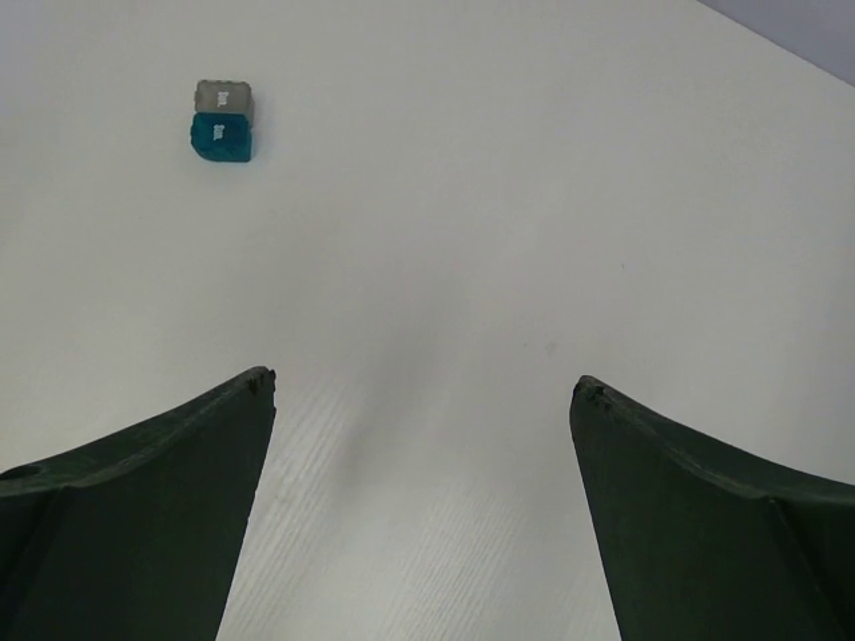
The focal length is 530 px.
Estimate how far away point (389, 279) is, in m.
0.390
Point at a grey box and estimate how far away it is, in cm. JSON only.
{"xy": [218, 96], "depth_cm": 38.5}
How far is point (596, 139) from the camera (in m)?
0.439
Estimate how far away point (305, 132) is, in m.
0.411
